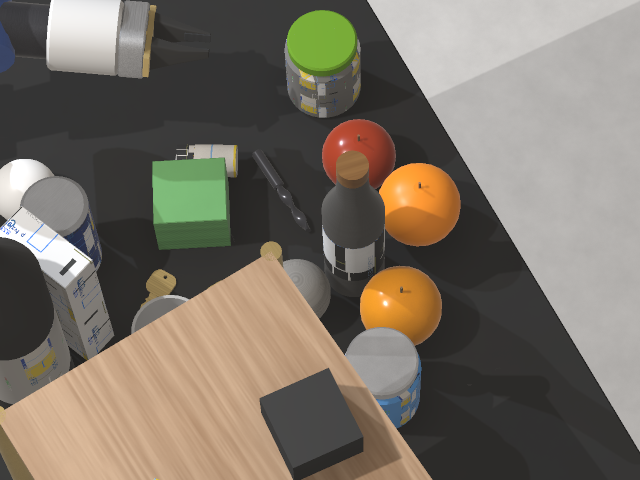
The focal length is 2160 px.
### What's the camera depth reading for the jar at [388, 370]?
2.01m.

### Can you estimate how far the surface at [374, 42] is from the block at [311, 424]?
0.65m.

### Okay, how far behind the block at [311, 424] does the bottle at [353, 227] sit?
0.29m.

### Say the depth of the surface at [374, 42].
2.27m.

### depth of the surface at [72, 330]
2.07m.

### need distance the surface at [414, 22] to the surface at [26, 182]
1.25m.

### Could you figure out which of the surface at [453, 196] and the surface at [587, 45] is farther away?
The surface at [587, 45].

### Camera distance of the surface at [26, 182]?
2.13m.

